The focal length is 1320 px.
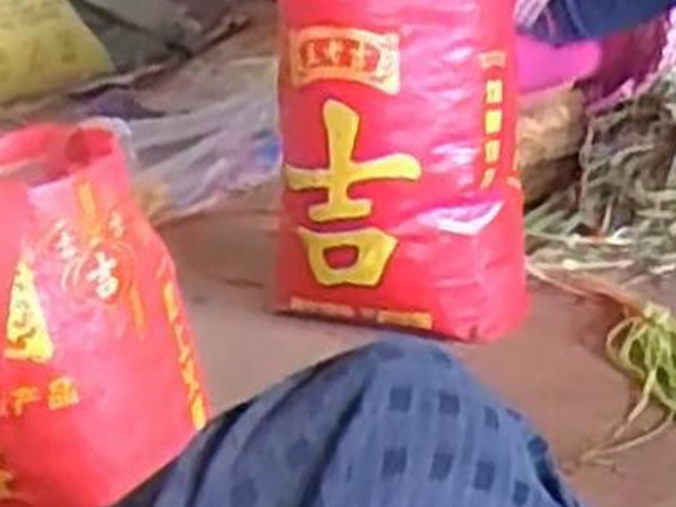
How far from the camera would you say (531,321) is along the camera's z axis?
1426mm

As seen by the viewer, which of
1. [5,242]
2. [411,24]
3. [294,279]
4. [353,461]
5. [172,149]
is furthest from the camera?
[172,149]

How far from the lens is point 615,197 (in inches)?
64.17

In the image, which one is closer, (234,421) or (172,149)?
(234,421)

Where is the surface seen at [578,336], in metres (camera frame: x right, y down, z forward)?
(0.257, 0.088, 1.400)

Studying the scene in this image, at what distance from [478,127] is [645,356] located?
0.949 ft

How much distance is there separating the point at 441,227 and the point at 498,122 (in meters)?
0.123

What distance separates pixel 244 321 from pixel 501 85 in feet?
1.308

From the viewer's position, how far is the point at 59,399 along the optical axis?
0.741 meters

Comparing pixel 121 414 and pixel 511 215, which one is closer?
pixel 121 414

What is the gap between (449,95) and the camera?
1.333 m

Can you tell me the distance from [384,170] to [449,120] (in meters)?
0.083

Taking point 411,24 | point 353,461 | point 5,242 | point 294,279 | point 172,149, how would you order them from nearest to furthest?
point 353,461, point 5,242, point 411,24, point 294,279, point 172,149

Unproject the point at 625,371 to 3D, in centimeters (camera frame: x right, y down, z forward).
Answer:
(28.8, 11.8, 131.0)

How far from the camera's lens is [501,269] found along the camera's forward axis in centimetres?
141.9

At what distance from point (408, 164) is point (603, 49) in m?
0.595

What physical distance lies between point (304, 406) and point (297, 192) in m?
0.937

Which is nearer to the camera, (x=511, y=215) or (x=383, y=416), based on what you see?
(x=383, y=416)

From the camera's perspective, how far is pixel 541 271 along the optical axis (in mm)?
1537

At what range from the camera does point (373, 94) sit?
1.321m

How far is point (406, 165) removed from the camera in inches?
52.79

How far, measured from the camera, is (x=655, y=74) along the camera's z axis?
1818 mm

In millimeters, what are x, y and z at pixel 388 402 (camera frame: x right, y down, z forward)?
(17, 52, 459)
